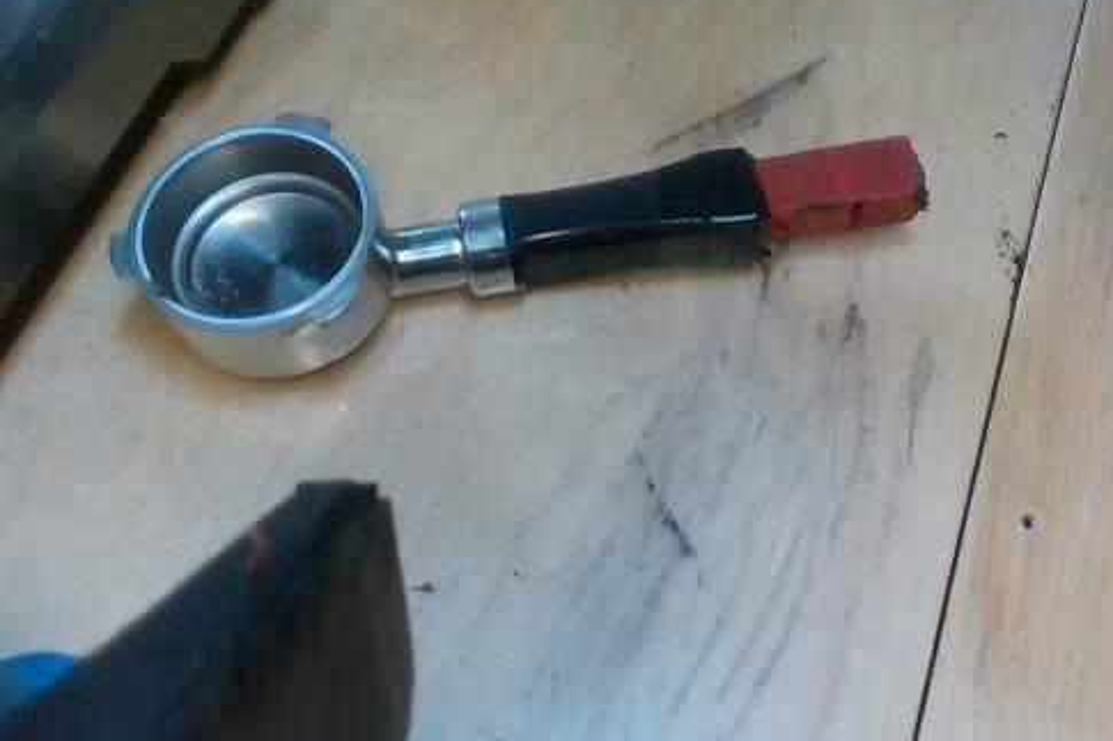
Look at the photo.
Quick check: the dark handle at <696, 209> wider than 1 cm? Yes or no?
Yes

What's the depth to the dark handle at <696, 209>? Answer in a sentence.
The dark handle at <696, 209> appears at a camera distance of 37.8 cm.

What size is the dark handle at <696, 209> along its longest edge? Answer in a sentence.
Lengthwise, the dark handle at <696, 209> comes in at around 6.9 cm.

